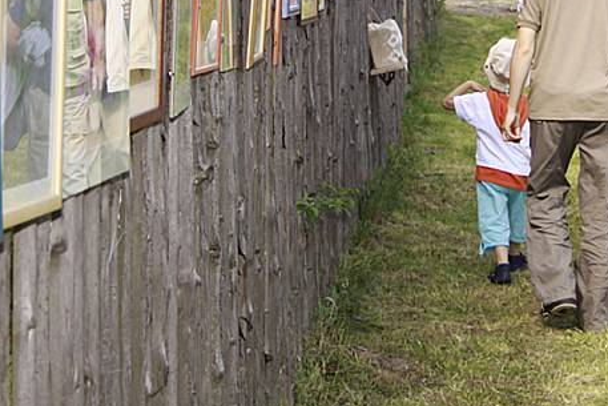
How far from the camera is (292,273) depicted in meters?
6.75

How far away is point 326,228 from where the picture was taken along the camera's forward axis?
316 inches

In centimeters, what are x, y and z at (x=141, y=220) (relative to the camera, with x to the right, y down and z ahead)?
(-37, 4, 402)

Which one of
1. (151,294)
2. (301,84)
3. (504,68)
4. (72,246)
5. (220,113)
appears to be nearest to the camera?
(72,246)

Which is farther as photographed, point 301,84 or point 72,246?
point 301,84

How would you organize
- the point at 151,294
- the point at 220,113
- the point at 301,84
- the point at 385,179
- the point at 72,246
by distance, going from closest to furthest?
the point at 72,246 < the point at 151,294 < the point at 220,113 < the point at 301,84 < the point at 385,179

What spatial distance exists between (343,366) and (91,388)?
3845 millimetres

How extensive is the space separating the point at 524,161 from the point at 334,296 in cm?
153

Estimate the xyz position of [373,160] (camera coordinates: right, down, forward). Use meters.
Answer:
(0.43, -0.26, 10.64)

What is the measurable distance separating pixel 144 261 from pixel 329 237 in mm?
4108

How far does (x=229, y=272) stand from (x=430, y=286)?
12.8 ft

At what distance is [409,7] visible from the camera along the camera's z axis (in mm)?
15677

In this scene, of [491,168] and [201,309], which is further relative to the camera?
[491,168]

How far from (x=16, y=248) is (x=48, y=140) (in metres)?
0.23

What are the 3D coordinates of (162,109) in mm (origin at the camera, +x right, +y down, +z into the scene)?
(-339, -224, 4171)

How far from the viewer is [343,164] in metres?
8.95

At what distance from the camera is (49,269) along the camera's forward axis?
3.22 metres

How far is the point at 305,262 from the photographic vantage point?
284 inches

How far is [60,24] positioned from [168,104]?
1.14m

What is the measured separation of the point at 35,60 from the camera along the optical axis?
301 centimetres

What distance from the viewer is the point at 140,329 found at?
13.3 ft

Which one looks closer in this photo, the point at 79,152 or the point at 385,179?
the point at 79,152

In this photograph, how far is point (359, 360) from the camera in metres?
7.43
